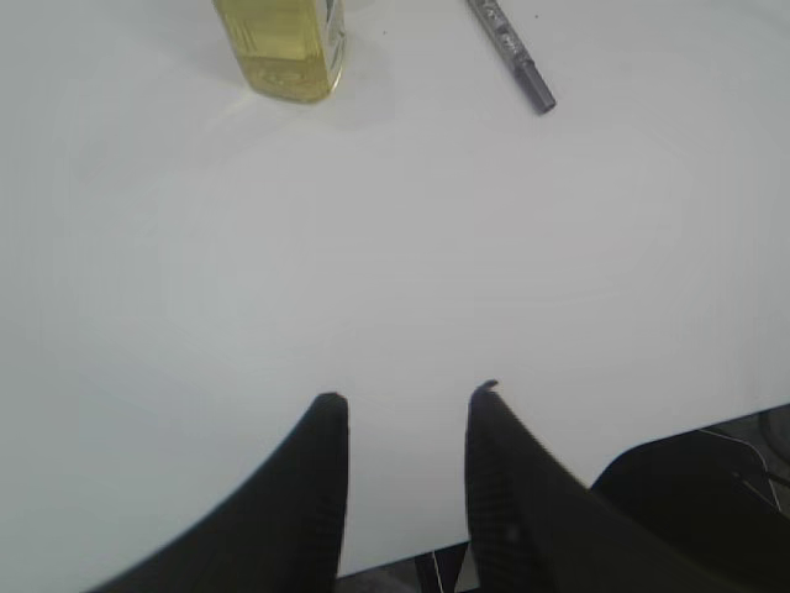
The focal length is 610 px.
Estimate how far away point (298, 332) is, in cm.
35.5
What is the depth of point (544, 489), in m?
0.083
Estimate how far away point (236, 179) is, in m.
0.374
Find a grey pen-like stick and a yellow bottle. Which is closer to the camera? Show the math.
Grey pen-like stick: pixel (512, 56), depth ~ 38.5 cm
Yellow bottle: pixel (282, 42), depth ~ 32.8 cm
Comparison: 32.8 < 38.5
Answer: yellow bottle
